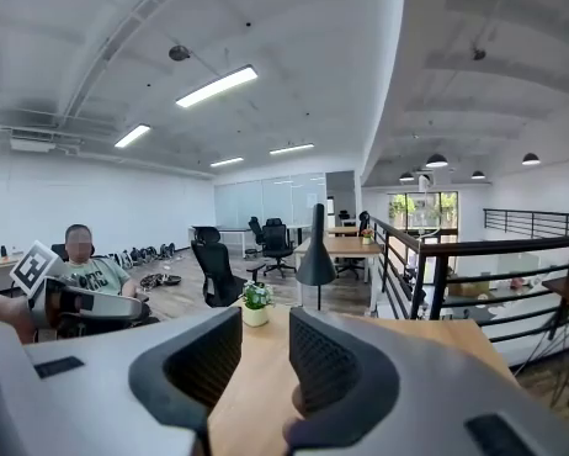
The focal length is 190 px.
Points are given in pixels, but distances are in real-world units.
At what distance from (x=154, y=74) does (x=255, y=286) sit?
11.942ft

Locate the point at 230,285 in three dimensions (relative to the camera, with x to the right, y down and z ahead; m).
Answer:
(-0.499, 0.546, 1.668)

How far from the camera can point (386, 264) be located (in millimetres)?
2276

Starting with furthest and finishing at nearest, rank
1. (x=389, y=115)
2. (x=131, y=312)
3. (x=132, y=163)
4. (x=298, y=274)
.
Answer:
(x=132, y=163), (x=389, y=115), (x=298, y=274), (x=131, y=312)

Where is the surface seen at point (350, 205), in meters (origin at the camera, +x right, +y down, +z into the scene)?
(2.051, -0.696, 5.621)

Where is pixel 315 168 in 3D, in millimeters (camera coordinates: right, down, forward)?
(988, -1838, 5555)

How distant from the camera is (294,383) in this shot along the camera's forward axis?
470mm

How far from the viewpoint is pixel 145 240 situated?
4450 millimetres

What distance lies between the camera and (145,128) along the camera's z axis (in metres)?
2.476

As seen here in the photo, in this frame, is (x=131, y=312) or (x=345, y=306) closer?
(x=131, y=312)

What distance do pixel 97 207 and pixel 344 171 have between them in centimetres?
687.6

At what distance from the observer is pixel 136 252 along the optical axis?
4105 mm

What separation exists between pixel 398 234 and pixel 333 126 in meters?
4.466

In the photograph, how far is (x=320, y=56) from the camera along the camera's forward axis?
2273 mm

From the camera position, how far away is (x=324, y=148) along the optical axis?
5.353 meters

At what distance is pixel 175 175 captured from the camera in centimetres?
539.0

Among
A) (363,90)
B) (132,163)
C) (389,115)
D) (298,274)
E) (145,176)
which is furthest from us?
(145,176)

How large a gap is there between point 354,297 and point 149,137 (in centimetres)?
618.4

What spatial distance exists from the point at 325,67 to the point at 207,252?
3.418 m

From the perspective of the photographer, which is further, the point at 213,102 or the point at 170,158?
the point at 170,158

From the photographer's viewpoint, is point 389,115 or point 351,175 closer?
point 389,115

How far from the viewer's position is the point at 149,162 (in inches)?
167.44

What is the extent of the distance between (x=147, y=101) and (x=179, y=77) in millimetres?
1053
